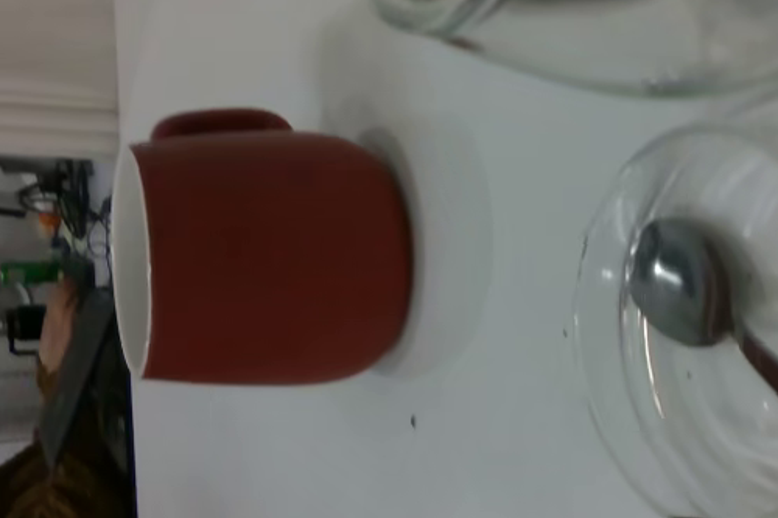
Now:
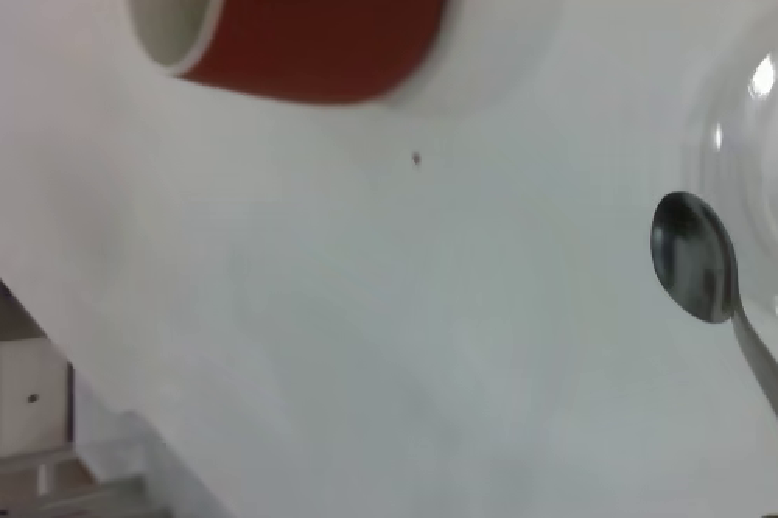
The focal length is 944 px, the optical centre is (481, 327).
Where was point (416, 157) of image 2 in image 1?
[413, 421]
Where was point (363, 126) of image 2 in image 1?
[371, 399]
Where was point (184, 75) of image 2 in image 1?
[147, 374]
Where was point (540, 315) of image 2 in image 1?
out of view
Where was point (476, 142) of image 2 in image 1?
[451, 393]
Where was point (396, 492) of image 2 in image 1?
out of view
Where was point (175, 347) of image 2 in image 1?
out of view
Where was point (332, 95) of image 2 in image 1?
[308, 370]
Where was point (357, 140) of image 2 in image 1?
[368, 415]
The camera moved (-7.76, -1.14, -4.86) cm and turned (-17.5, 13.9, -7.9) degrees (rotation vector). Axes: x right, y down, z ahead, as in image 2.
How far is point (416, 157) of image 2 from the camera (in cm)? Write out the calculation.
In image 1: (413, 421)
Lens distortion: small
Without the rotation = (413, 421) rotated by (17.5, -13.9, 7.9) degrees = (177, 98)
Shift in x = 177 − 416 = -239 px
Pixels from centre = 177 − 481 = -304 px
Depth = (focal length × move right − pixels from centre × move ahead) / shift = (944 × (-7.76) − (-304) × (-4.86)) / (-239) = (-7325.44 − 1477.44) / (-239) = -8802.88 / (-239) = 36.8 cm
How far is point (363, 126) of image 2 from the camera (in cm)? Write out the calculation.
In image 1: (371, 399)
Lens distortion: small
Without the rotation = (371, 399) rotated by (17.5, -13.9, 7.9) degrees = (131, 67)
Shift in x = 131 − 363 = -232 px
Pixels from centre = 131 − 481 = -350 px
Depth = (focal length × move right − pixels from centre × move ahead) / shift = (944 × (-7.76) − (-350) × (-4.86)) / (-232) = (-7325.44 − 1701) / (-232) = -9026.44 / (-232) = 38.9 cm
